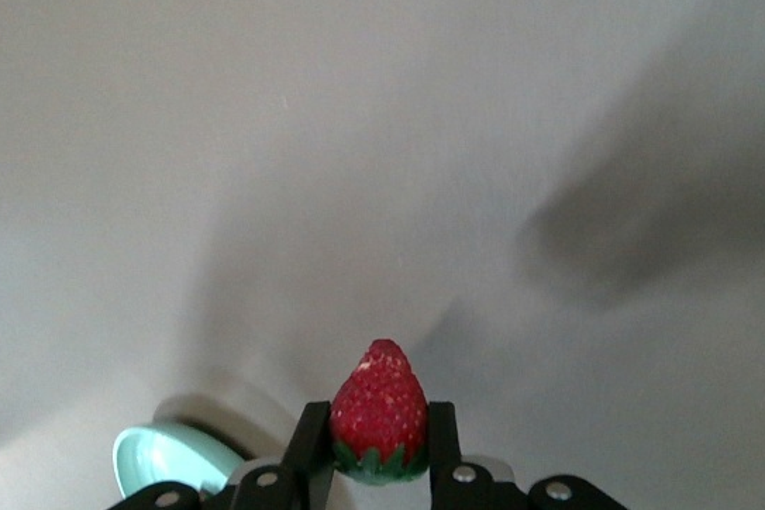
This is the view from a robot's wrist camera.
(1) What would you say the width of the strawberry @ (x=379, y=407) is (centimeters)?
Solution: 2.6 centimeters
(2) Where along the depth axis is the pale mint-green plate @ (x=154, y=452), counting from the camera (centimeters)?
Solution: 39.0 centimeters
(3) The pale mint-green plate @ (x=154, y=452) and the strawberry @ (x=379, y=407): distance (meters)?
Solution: 0.325 meters
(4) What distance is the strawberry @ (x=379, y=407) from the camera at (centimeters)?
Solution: 14.4 centimeters
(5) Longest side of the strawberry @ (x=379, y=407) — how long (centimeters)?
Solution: 3.9 centimeters
